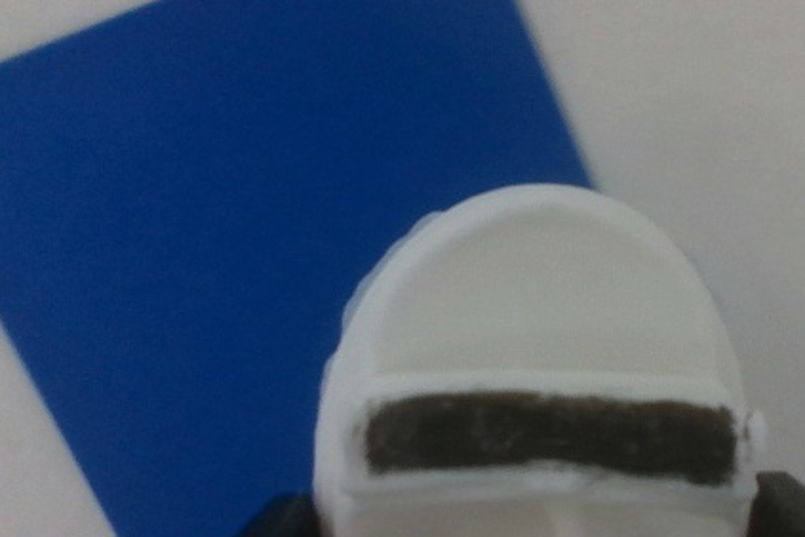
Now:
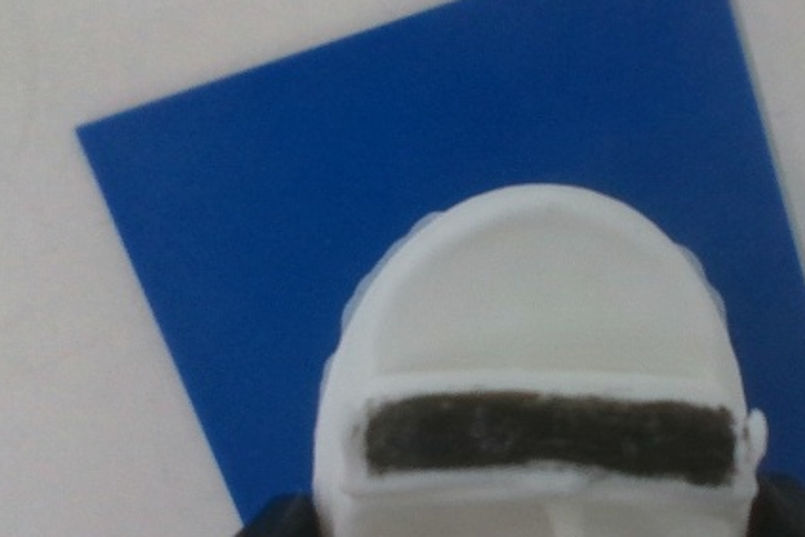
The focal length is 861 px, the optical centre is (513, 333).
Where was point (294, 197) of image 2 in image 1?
[109, 170]
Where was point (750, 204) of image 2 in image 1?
[547, 147]
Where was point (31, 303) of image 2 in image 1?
out of view
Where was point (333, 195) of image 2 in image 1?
[148, 165]
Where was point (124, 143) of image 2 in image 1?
out of view
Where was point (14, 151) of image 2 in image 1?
out of view
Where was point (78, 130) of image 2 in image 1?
out of view
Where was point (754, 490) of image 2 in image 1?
on the gripper
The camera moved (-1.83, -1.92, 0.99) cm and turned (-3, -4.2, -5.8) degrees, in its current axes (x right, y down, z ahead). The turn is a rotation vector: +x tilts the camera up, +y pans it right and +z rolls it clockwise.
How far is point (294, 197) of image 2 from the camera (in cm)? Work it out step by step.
In image 1: (109, 170)
Lens distortion: small
With the camera's turn undone = (109, 170) rotated by (3, 4.2, 5.8) degrees = (199, 92)
Shift in y = 92 - 197 = -105 px
Pixels from centre = 92 - 333 = -241 px
Depth = (focal length * move down - pixels from centre * move ahead) / shift = (861 * (-1.92) - (-241) * 0.99) / (-105) = (-1653.12 - (-238.59)) / (-105) = -1414.53 / (-105) = 13.5 cm
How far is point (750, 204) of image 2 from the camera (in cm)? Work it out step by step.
In image 1: (547, 147)
Lens distortion: small
With the camera's turn undone = (547, 147) rotated by (3, 4.2, 5.8) degrees = (633, 106)
Shift in x = 633 - 750 = -117 px
Pixels from centre = 633 - 513 = 120 px
Depth = (focal length * move right - pixels from centre * move ahead) / shift = (861 * (-1.83) - 120 * 0.99) / (-117) = (-1575.63 - 118.8) / (-117) = -1694.43 / (-117) = 14.5 cm
